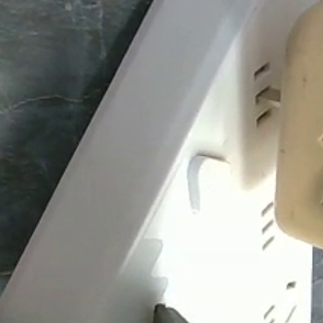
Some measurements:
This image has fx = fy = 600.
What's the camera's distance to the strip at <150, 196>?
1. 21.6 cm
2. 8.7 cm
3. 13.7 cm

3

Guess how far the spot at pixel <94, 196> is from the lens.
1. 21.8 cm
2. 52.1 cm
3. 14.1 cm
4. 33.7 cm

3

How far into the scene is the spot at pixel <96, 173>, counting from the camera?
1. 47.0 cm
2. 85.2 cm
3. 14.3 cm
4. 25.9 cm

3

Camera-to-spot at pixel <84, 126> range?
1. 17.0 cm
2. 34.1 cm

1

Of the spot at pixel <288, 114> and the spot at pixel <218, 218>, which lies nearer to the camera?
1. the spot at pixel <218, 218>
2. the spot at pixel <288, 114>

2

